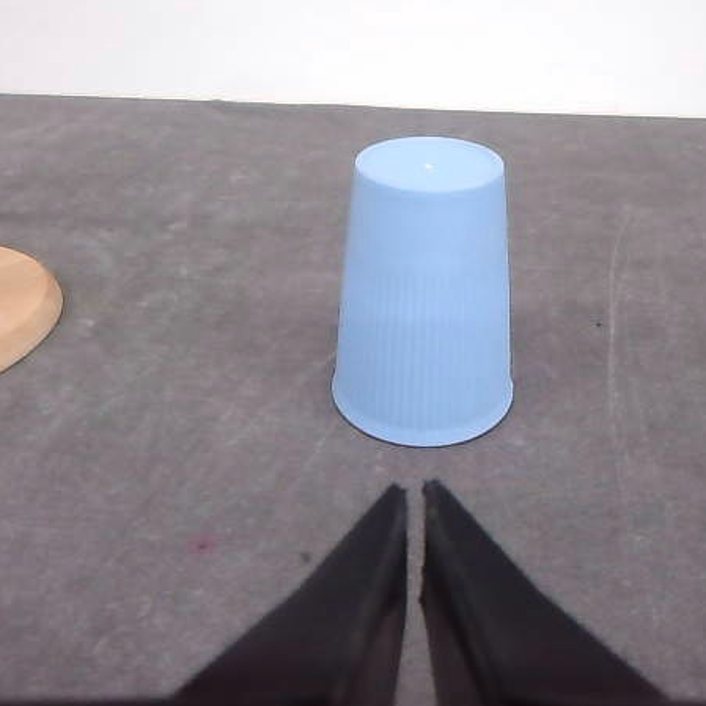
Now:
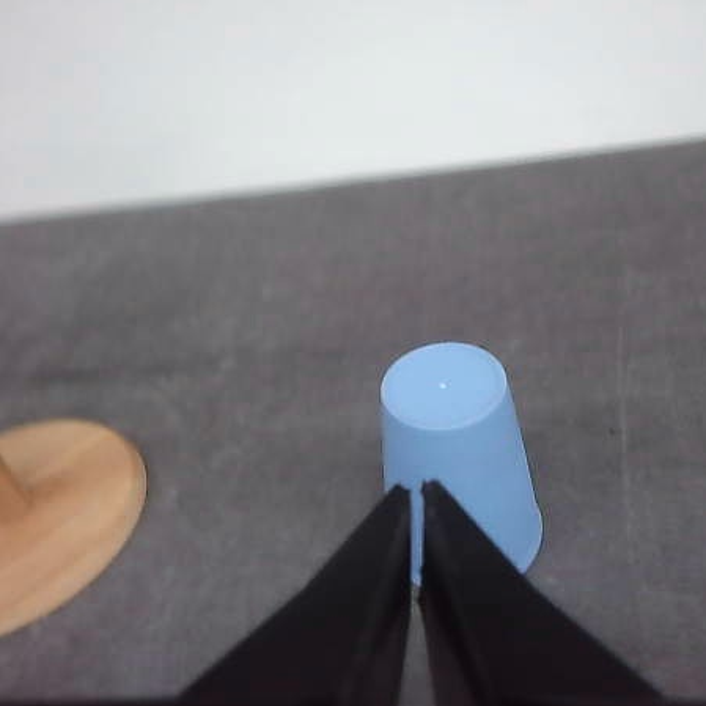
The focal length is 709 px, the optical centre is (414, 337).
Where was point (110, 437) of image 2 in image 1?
[28, 262]
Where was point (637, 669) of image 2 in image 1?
[613, 531]
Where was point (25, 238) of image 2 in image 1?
out of view
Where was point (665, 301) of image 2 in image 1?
[665, 230]
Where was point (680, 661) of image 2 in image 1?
[664, 529]
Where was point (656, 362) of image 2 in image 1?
[652, 275]
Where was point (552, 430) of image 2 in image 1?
[533, 316]
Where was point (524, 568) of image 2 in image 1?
[488, 426]
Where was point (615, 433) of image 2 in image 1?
[603, 326]
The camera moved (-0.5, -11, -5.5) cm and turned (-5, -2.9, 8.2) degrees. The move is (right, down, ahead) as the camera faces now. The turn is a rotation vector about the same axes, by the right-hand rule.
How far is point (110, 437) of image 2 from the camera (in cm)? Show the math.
Same point in image 1: (28, 262)
Lens distortion: small
Corrected for the turn = (28, 262) rotated by (5, 2.9, -8.2) degrees = (59, 254)
Shift in y = 254 − 437 = -183 px
Pixels from centre = 254 − 337 = -83 px
Depth = (focal length × move down − pixels from centre × move ahead) / shift = (709 × (-11) − (-83) × (-5.5)) / (-183) = (-7799 − 456.5) / (-183) = -8255.5 / (-183) = 45.1 cm
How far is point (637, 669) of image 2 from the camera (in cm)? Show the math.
Same point in image 1: (613, 531)
Lens distortion: small
Corrected for the turn = (613, 531) rotated by (5, 2.9, -8.2) degrees = (670, 436)
Shift in y = 436 − 669 = -233 px
Pixels from centre = 436 − 337 = 99 px
Depth = (focal length × move down − pixels from centre × move ahead) / shift = (709 × (-11) − 99 × (-5.5)) / (-233) = (-7799 − (-544.5)) / (-233) = -7254.5 / (-233) = 31.1 cm
